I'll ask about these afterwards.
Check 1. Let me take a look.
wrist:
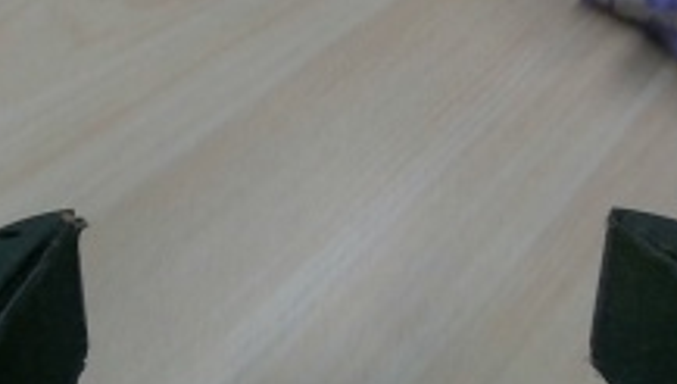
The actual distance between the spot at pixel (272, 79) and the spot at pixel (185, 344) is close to 8.4 cm.
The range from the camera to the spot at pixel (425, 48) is 20.8 cm.
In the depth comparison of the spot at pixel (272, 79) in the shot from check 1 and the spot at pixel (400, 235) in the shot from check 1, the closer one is the spot at pixel (400, 235) in the shot from check 1.
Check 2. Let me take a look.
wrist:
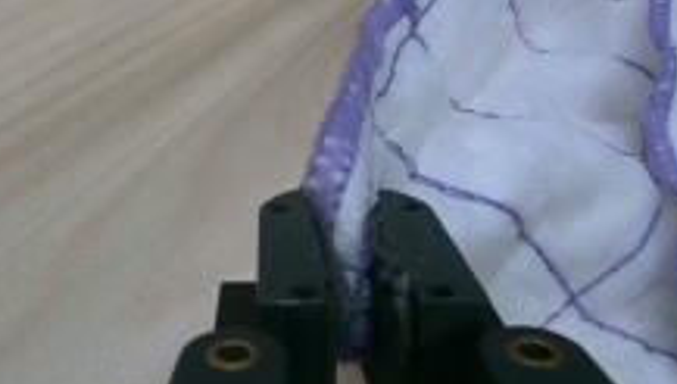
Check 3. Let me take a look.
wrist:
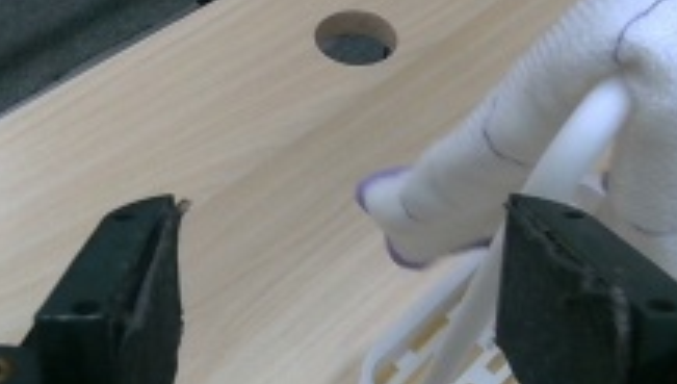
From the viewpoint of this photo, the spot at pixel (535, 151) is 13.6 cm away.
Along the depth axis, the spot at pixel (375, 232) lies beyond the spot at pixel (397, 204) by 12.4 cm.
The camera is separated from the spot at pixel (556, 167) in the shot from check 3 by 10.6 cm.
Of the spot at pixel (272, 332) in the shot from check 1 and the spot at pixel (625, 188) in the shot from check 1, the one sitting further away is the spot at pixel (625, 188) in the shot from check 1.
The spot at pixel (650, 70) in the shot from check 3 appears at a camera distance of 10.7 cm.
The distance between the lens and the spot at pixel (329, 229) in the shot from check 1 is 16.4 cm.
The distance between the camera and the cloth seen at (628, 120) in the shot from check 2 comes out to 19.9 cm.
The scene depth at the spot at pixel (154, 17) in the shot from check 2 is 18.6 cm.
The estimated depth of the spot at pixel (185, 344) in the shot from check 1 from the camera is 14.1 cm.
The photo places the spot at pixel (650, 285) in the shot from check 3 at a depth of 7.6 cm.
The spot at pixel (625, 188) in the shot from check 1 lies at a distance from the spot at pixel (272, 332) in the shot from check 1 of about 10.1 cm.
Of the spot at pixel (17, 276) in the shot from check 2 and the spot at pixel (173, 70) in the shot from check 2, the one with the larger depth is the spot at pixel (173, 70) in the shot from check 2.
